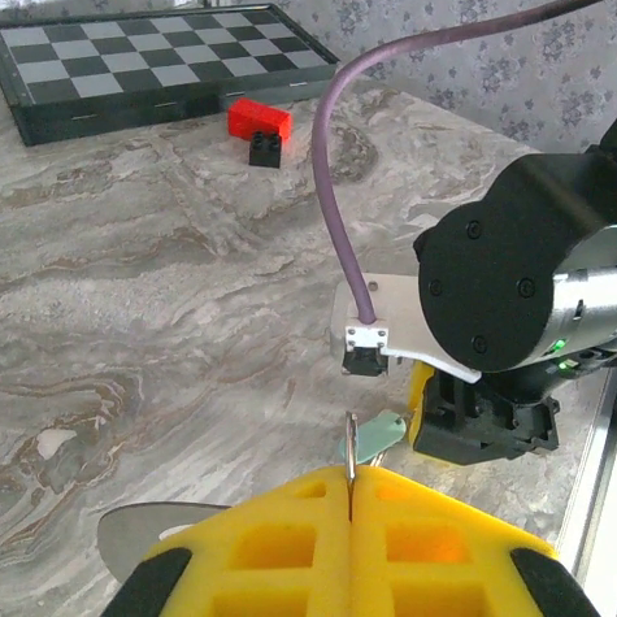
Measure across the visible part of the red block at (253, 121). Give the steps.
Real span ≈ 6.8 cm
Endpoints: (227, 113), (290, 133)
Span in pixels = √((290 - 227)² + (133 - 113)²) = 66 px
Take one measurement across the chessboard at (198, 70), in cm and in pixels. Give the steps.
Real span ≈ 35.4 cm
Endpoints: (0, 83), (337, 62)
Span in pixels = √((337 - 0)² + (83 - 62)²) = 338 px
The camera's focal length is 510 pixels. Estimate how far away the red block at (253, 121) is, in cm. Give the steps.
Depth = focal length × real span / span in pixels = 510 × 6.8 / 66 = 52.5 cm
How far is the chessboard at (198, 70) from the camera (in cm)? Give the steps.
Depth = focal length × real span / span in pixels = 510 × 35.4 / 338 = 53.4 cm
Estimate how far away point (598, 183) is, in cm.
15.8
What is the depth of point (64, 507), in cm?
28.4
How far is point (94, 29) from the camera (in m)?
0.571
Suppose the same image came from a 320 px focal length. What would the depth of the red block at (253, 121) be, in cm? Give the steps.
Depth = focal length × real span / span in pixels = 320 × 6.8 / 66 = 33.0 cm
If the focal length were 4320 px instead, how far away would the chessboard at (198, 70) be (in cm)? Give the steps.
Depth = focal length × real span / span in pixels = 4320 × 35.4 / 338 = 452.4 cm
